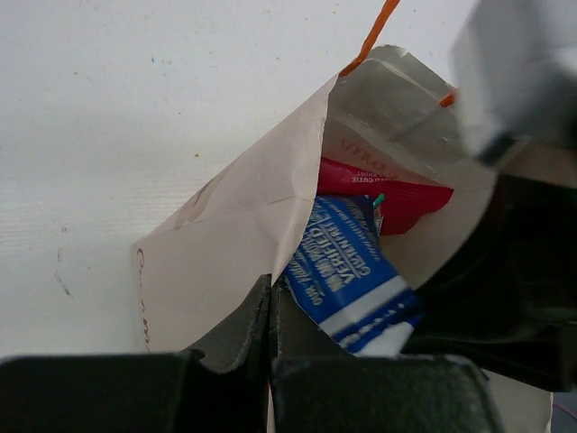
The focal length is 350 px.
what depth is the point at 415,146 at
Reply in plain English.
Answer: It's about 21.9 cm away.
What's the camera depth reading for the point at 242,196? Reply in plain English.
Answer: It's 16.5 cm away.
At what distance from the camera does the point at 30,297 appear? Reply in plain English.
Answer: That's 28.9 cm.
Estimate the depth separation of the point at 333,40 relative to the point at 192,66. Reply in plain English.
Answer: The point at 333,40 is farther by 11.3 cm.
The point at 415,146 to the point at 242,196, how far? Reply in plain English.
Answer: roughly 11.8 cm
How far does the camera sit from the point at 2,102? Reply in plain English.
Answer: 30.2 cm.
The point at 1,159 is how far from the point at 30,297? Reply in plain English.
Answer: 11.9 cm or so.
